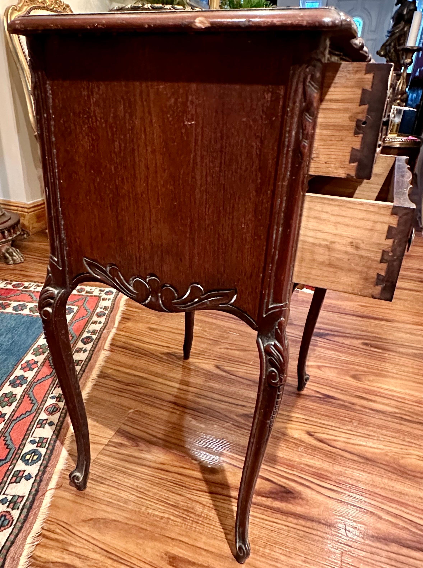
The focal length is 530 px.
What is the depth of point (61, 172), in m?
0.746
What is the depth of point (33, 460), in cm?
100.9
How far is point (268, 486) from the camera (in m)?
1.003
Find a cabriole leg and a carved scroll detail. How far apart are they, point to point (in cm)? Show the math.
Cabriole leg: pixel (260, 424), depth ~ 76.6 cm
Carved scroll detail: pixel (160, 291), depth ~ 76.5 cm
Gap across the image ~ 23.9 cm
Depth gap = 76.6 - 76.5 = 0.1 cm
Straight-line distance = sqrt(gap across the image**2 + depth gap**2) = sqrt(23.9**2 + 0.1**2) = 23.9 cm
